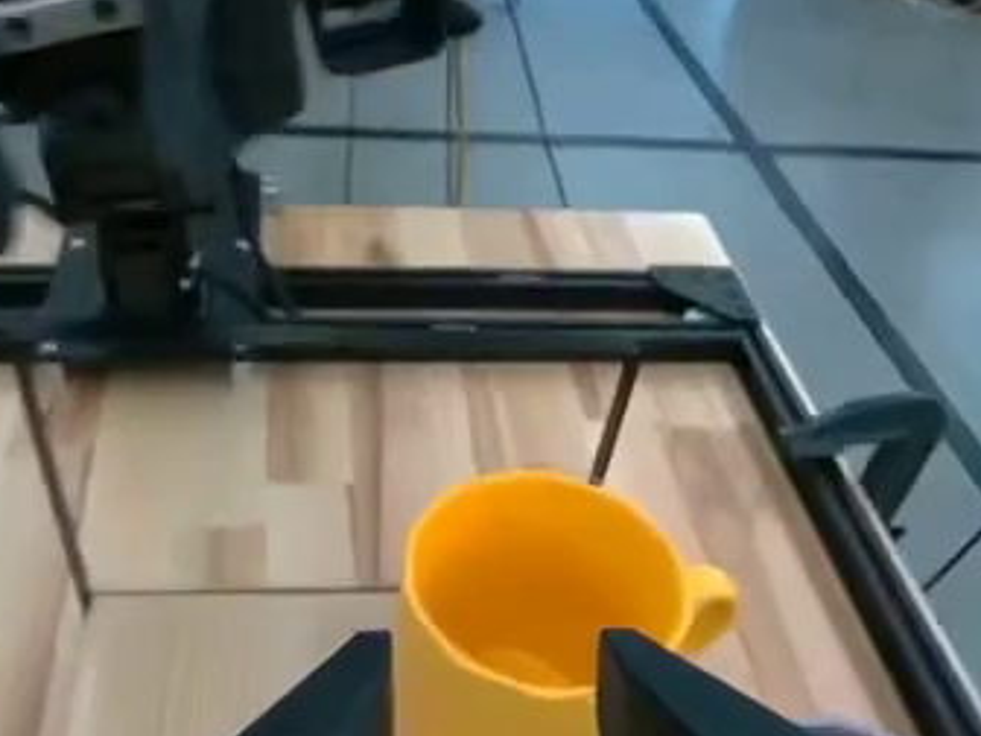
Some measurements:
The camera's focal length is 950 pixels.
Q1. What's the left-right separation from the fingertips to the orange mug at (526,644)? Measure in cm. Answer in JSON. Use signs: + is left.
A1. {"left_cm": -3.1}

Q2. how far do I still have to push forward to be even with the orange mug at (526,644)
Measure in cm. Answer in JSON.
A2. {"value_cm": 22.7}

